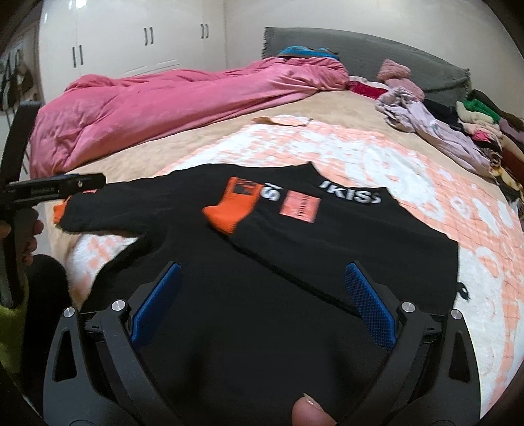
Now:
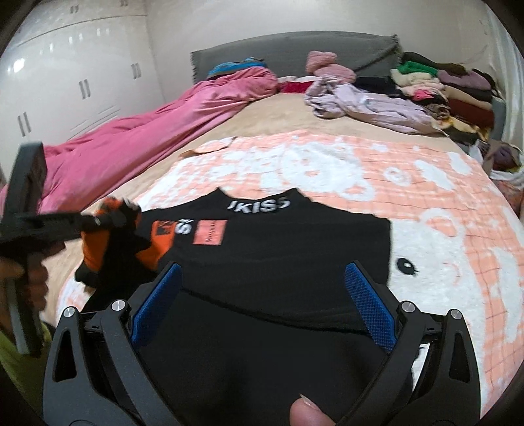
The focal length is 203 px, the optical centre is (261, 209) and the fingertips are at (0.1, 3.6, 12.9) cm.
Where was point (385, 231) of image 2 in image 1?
[454, 253]
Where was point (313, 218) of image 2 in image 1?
[398, 222]
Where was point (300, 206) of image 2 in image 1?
[389, 206]
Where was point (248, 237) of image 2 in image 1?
[338, 222]
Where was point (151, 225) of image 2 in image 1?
[227, 180]
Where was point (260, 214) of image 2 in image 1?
[352, 203]
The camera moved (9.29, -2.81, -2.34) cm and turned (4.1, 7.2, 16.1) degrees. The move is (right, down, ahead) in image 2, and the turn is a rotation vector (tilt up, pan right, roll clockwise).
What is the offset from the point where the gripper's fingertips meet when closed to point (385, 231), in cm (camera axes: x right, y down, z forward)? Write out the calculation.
Same point in image 1: (454, 253)
Lens distortion: too large to triangulate
Estimated depth ≈ 23.7 cm
Right of the camera ≈ 16.8 cm
Down from the camera ≈ 3.0 cm
Offset = (right, down, depth) − fingertips = (16.8, 3.0, 23.7) − (0.1, 3.6, 12.9) = (16.7, -0.6, 10.8) cm
Between the fingers? no
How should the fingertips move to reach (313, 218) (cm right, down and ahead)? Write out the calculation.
Same point in image 1: (398, 222)
Lens distortion: too large to triangulate
Estimated depth ≈ 28.4 cm
Right of the camera = (x − centre x) × depth ÷ focal length = (313 − 261) × 28.4 ÷ 203 = 7.3 cm
Down from the camera = (y − centre y) × depth ÷ focal length = (218 − 209) × 28.4 ÷ 203 = 1.3 cm
Offset = (right, down, depth) − fingertips = (7.3, 1.3, 28.4) − (0.1, 3.6, 12.9) = (7.2, -2.3, 15.5) cm
Between the fingers? no
